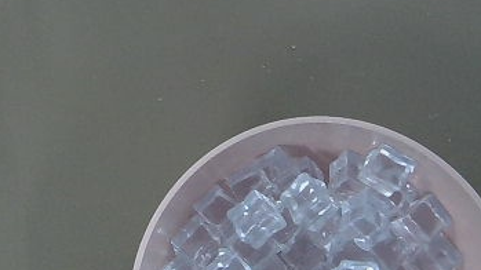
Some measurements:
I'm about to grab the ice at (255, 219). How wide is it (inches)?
1.1 inches
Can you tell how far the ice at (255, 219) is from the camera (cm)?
36.2 centimeters
